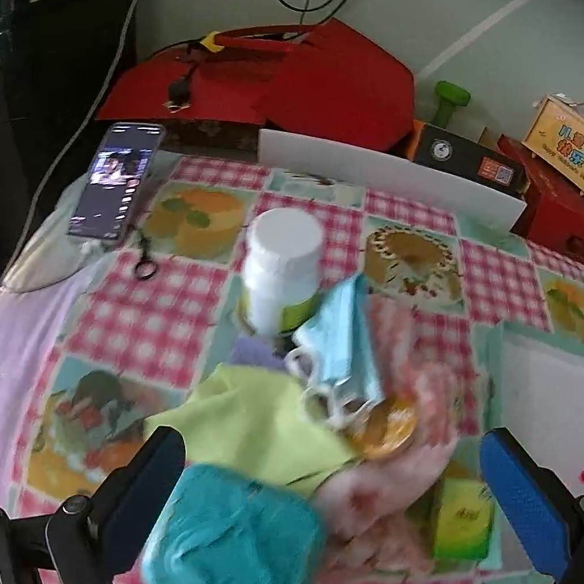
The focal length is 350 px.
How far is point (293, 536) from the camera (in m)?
0.14
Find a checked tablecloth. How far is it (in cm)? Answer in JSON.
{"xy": [126, 315], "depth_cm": 27.1}
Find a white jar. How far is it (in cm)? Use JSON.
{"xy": [283, 270], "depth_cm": 22.0}
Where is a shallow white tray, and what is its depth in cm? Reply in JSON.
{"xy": [571, 389], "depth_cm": 31.7}
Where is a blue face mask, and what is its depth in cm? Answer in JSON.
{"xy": [343, 338], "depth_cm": 22.0}
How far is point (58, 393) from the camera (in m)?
0.22
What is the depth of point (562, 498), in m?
0.07
